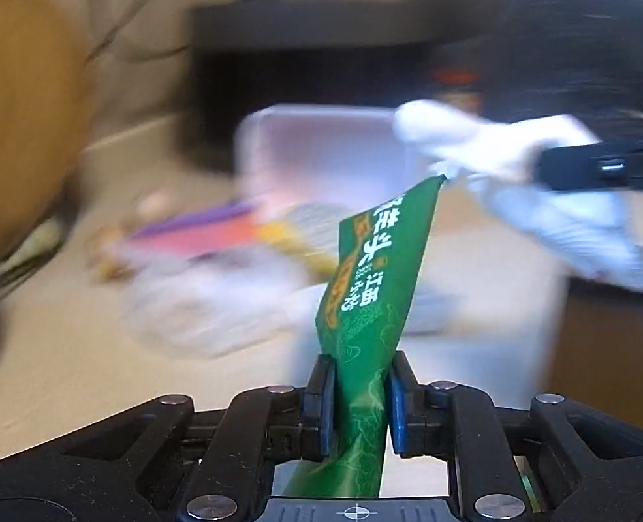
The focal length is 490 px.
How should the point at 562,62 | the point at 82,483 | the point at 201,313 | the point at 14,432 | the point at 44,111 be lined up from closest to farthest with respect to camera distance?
the point at 82,483
the point at 14,432
the point at 201,313
the point at 44,111
the point at 562,62

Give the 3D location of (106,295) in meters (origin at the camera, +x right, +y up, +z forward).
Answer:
(-0.180, -0.030, 0.378)

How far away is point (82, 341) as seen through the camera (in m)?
0.32

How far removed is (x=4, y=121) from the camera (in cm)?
38.9

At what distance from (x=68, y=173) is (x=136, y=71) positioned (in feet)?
0.91

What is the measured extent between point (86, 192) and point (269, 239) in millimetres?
368

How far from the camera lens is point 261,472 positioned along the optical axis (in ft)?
0.23

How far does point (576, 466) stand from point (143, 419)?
0.08 meters

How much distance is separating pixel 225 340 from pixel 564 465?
27.6 centimetres

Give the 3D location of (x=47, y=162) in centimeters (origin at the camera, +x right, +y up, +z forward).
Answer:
(-27.4, 9.6, 42.4)

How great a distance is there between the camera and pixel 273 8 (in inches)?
18.56

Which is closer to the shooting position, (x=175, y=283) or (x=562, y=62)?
(x=175, y=283)

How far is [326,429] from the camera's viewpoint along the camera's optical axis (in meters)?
0.11

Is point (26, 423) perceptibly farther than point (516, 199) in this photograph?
Yes

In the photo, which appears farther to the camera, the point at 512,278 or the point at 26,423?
the point at 512,278

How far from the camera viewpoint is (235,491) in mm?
64

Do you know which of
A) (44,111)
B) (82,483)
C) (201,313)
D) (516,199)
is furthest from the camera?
(44,111)

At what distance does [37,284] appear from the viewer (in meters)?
0.40

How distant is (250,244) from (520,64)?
1.322ft

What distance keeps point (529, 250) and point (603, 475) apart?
1.249 ft

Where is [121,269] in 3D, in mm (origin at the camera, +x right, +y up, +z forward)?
(-171, -8, 393)

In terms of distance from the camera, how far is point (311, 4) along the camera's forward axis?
0.46 m

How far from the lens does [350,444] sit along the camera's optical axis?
0.12 metres
